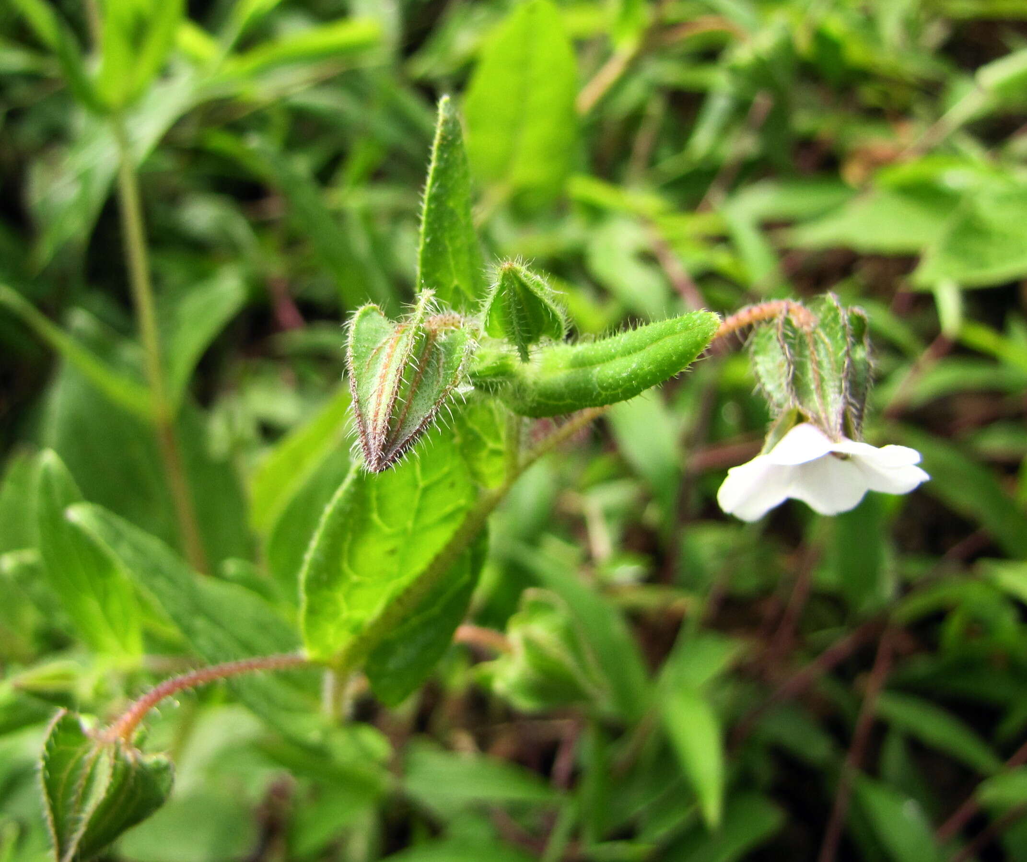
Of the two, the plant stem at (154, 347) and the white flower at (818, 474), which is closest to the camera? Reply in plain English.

The white flower is closer.

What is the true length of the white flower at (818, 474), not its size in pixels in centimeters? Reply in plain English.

close to 1.6 cm

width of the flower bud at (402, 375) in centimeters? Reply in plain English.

Close to 0.8 cm.

